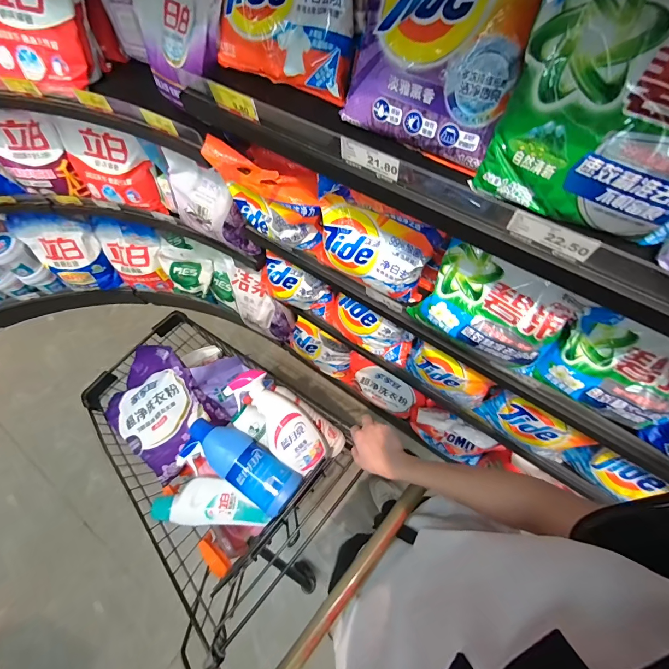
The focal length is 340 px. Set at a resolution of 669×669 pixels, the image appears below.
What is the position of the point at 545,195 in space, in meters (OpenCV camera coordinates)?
(0.244, -0.160, 0.390)

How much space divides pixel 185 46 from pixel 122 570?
173.7cm

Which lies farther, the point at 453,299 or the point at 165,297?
the point at 165,297

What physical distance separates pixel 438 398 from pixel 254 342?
92.5cm

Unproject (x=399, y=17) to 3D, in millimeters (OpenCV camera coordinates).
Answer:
(77, -378, 403)

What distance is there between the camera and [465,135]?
418 mm

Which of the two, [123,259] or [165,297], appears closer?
[123,259]

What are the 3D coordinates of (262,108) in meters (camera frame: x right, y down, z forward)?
(-0.109, -0.340, 0.508)

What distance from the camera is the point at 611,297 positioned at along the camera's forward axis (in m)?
0.37

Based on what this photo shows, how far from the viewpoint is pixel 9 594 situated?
1.34 meters

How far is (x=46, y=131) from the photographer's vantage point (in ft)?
3.34

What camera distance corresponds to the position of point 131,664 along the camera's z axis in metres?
1.24

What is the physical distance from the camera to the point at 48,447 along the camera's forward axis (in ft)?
5.24

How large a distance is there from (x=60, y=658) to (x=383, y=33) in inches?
86.13

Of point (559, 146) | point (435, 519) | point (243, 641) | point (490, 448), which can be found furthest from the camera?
point (243, 641)

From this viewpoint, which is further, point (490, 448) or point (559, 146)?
point (490, 448)

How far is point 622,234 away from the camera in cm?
37.4

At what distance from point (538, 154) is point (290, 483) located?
663mm

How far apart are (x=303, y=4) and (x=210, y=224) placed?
1.773 feet

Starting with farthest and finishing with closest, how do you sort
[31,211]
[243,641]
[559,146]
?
[31,211] → [243,641] → [559,146]

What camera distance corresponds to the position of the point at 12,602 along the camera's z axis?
1.33 meters

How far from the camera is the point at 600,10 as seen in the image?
288mm

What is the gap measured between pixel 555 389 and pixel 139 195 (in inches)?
48.30
